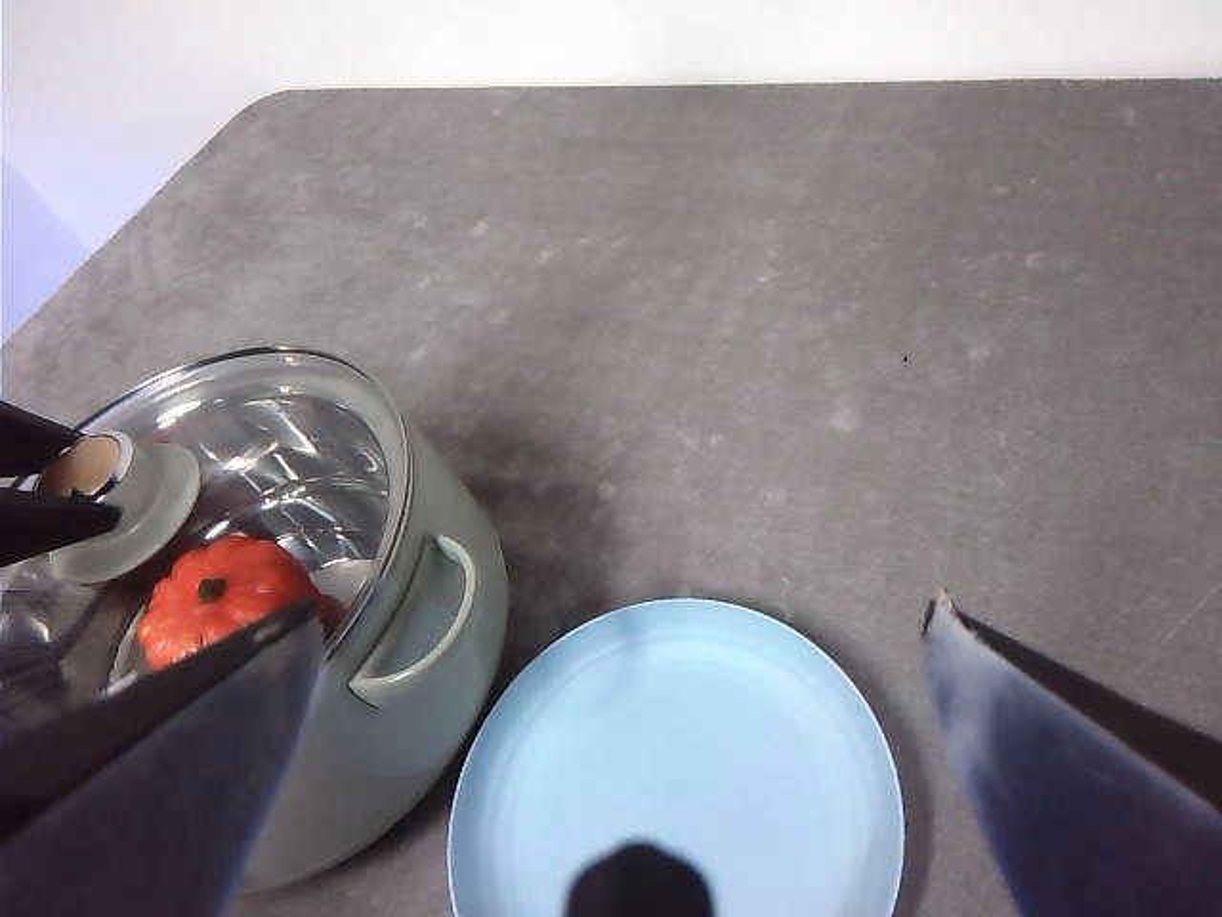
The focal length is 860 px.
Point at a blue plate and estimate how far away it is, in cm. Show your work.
Location: (684, 726)
Endpoints: (468, 758), (890, 758)
Size in pixels = 890 − 468 = 422 px
Physical size ≈ 19.2 cm
Distance = focal length × physical size ÷ size in pixels = 860 × 19.2 ÷ 422 = 39.1 cm
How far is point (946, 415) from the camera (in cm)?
48.0
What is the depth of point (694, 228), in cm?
63.5
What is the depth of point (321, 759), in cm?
34.3
